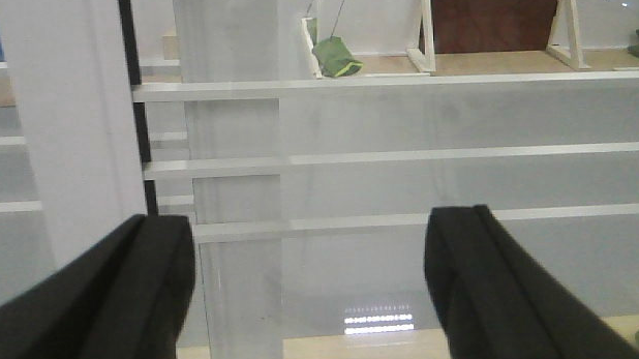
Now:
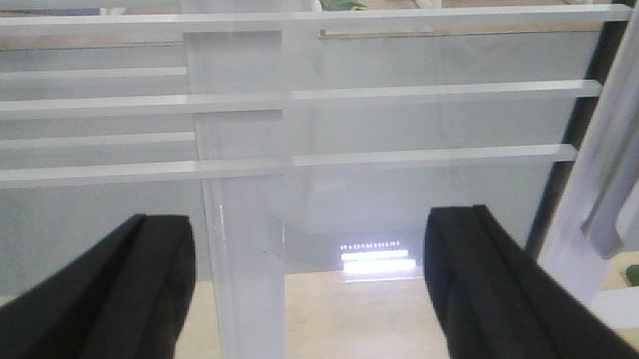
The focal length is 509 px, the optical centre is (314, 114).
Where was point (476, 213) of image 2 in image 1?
on the gripper
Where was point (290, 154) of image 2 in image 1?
[288, 217]
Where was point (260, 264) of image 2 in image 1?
[258, 330]
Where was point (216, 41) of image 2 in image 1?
[216, 108]
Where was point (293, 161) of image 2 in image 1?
[291, 225]
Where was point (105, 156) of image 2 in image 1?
[104, 221]
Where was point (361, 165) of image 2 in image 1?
[359, 227]
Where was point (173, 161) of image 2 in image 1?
hidden
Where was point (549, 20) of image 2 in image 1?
[537, 86]
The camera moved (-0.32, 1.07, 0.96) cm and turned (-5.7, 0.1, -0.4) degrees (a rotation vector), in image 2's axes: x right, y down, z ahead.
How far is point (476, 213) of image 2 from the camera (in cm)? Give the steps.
Same point in image 1: it moves with the camera, so can't triangulate
Estimated depth: about 11.3 cm
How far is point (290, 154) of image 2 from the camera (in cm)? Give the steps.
Same point in image 1: (288, 217)
Lens distortion: small
Without the rotation = (288, 217) rotated by (5.7, -0.1, 0.4) degrees = (287, 165)
Disparity in y = 165 - 154 = 11 px
Pixels from centre = 165 - 114 = 51 px
Depth = (focal length * move down - pixels from centre * move ahead) / disparity = (509 * 1.07 - 51 * 0.96) / 11 = (544.63 - 48.96) / 11 = 495.67 / 11 = 45.1 cm
